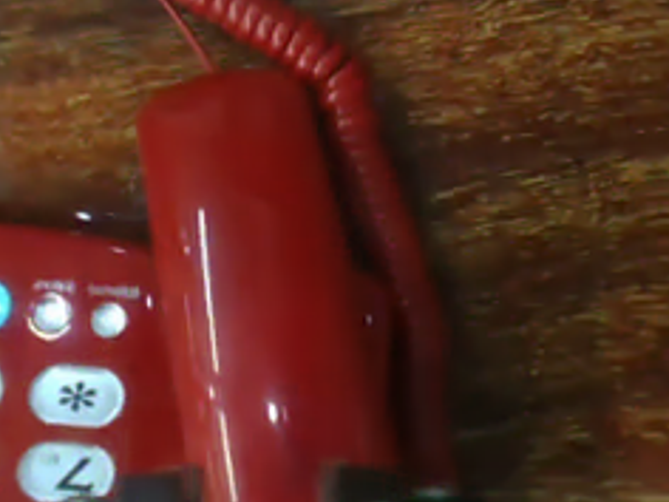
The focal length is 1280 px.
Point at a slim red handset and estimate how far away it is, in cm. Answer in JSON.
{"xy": [287, 412], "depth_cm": 30.4}
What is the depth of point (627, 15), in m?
0.343
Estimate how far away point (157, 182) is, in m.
0.320
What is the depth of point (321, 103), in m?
0.336
